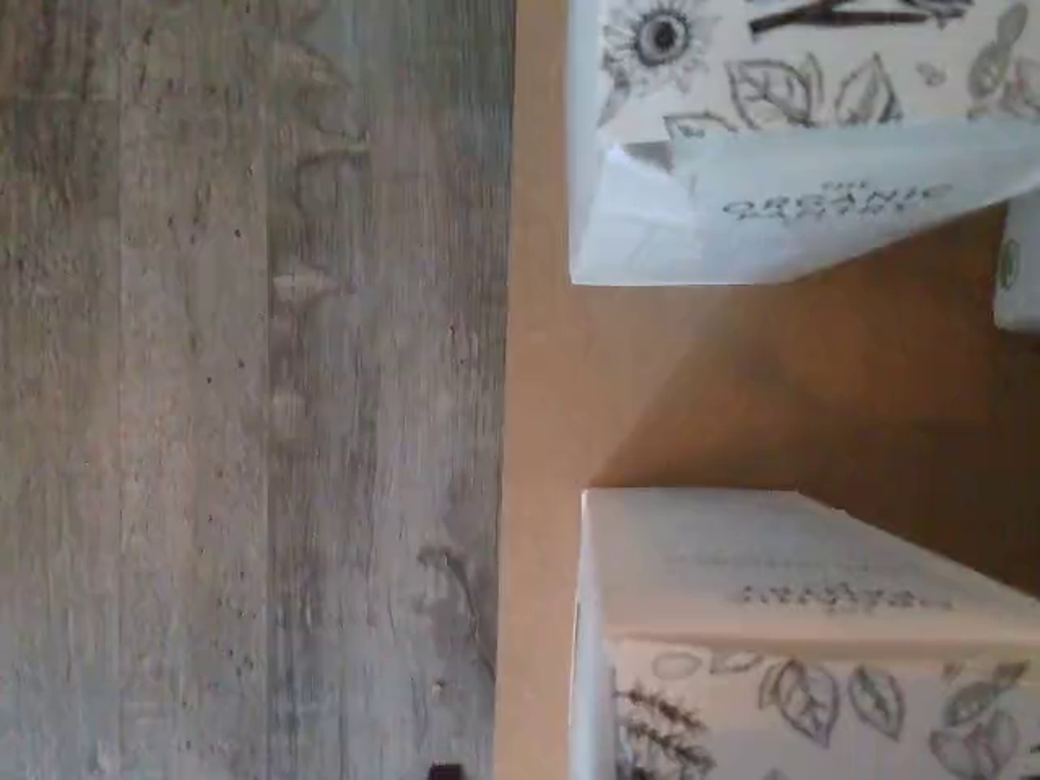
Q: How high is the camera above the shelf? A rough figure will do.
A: 12 inches
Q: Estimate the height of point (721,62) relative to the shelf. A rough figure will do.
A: 7 inches
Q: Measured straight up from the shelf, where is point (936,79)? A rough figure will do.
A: 7 inches
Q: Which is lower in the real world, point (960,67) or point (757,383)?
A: point (757,383)
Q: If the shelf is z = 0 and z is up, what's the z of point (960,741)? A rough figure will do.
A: 7 inches
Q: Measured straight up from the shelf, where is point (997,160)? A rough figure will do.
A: 7 inches
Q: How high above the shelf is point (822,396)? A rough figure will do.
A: 0 inches
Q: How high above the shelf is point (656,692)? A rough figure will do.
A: 7 inches
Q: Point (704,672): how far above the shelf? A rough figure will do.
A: 7 inches
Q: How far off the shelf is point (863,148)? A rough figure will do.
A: 7 inches
